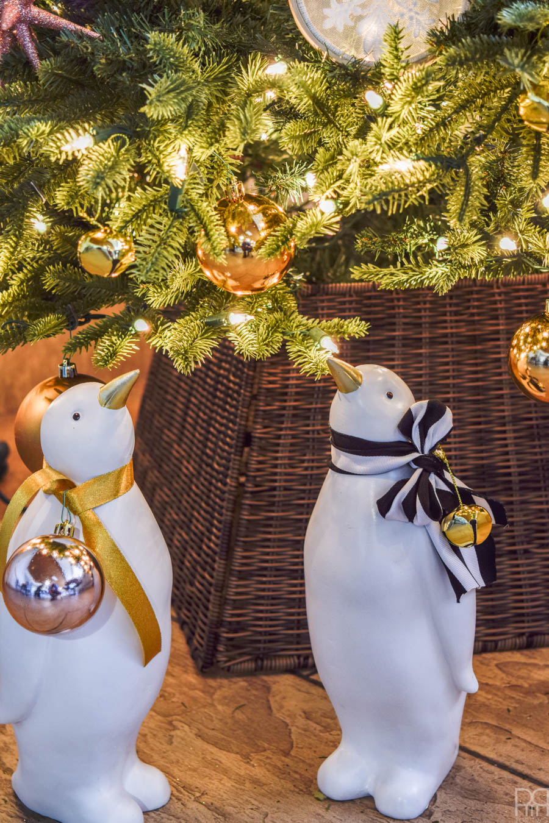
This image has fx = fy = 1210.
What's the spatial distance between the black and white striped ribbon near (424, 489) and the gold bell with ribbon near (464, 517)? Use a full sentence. The straight-line distance between the black and white striped ribbon near (424, 489) and the gold bell with ribbon near (464, 517) is 4.0 centimeters.
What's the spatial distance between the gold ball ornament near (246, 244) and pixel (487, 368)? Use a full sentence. The straight-line distance between the gold ball ornament near (246, 244) and pixel (487, 368) is 36.1 centimeters.
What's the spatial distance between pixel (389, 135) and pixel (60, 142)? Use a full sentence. The straight-line distance between pixel (389, 135) and pixel (60, 142) is 25.1 centimeters.
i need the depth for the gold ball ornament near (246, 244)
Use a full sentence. The camera depth at the gold ball ornament near (246, 244) is 96.1 centimeters.
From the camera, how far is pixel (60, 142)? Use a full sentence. By my estimate, pixel (60, 142) is 92.4 centimeters from the camera.
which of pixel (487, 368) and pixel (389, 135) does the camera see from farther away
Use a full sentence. Ranking pixel (487, 368) and pixel (389, 135) by depth, the farther comes out as pixel (487, 368).
